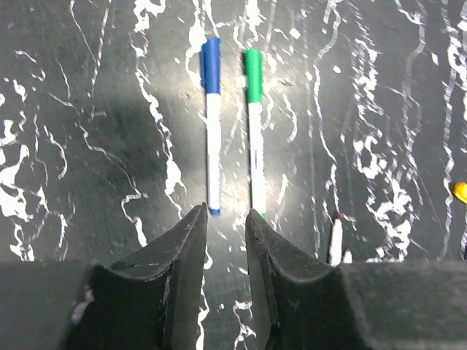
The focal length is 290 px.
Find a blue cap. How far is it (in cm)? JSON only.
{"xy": [211, 47], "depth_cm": 21.3}
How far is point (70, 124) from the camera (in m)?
0.213
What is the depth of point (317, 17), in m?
0.233
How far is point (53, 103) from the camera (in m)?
0.207
